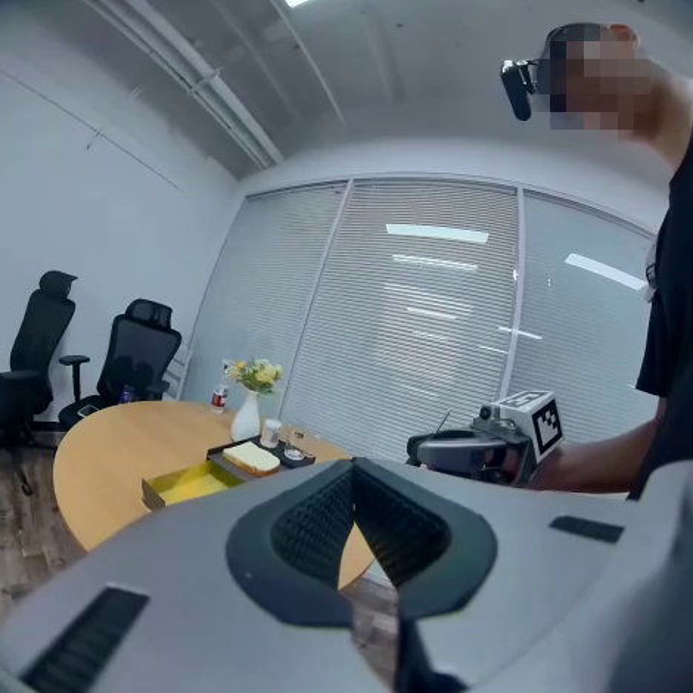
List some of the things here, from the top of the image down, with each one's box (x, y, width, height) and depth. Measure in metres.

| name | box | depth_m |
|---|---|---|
| yellow flower bouquet | [229, 358, 54, 36] | 0.772 |
| red and white bottle | [211, 361, 18, 52] | 0.934 |
| white vase | [230, 389, 31, 52] | 0.732 |
| white cup | [260, 419, 22, 29] | 0.633 |
| bread slice | [223, 442, 57, 34] | 0.520 |
| yellow box | [142, 462, 101, 48] | 0.465 |

